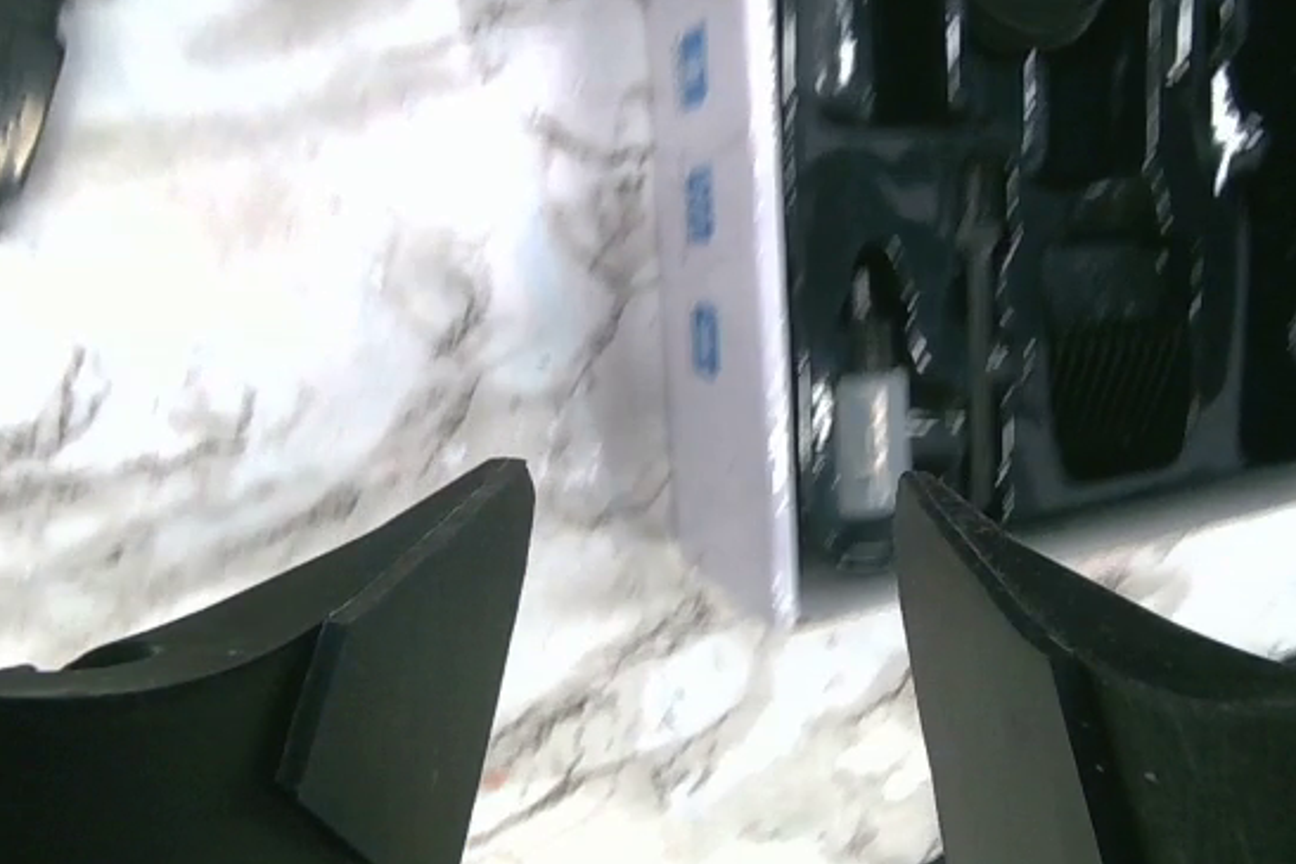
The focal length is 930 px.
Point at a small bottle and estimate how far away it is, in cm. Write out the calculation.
Position in the image: (870, 443)
Opposite edges: (871, 282), (871, 521)
Span in pixels = 521 - 282 = 239 px
Actual span ~ 5.3 cm
Depth = focal length * actual span / span in pixels = 930 * 5.3 / 239 = 20.6 cm
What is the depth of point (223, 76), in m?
0.191
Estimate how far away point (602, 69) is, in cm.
22.3
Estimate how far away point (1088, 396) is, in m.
0.232
